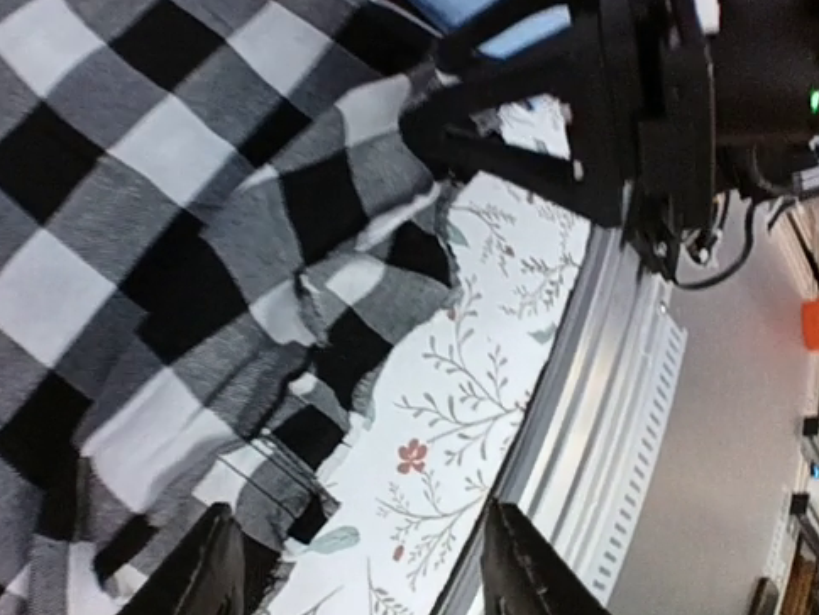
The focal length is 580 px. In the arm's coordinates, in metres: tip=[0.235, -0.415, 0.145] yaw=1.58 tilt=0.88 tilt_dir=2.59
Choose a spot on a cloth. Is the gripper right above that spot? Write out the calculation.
Cloth: at (136, 251)
Where the gripper would land: (187, 455)
Gap right in the image ≈ -0.019 m
Gap up in the image ≈ 0.075 m
Image right, in the arm's axes = (cos(yaw), sin(yaw)) = (cos(1.58), sin(1.58)) = (-0.009, 1.000)
Image up, in the arm's axes = (-sin(yaw), cos(yaw)) = (-1.000, -0.009)
Move = gap right · image right + gap up · image up = -0.019 · (-0.009, 1.000) + 0.075 · (-1.000, -0.009) = (-0.075, -0.020) m
New position = tip + move = (0.235, -0.415) + (-0.075, -0.020) = (0.160, -0.435) m
Length of the move = √((-0.075)² + (-0.020)²) = 0.078 m
Lined up (within 0.02 m)? 0.078 ≥ 0.02, so no
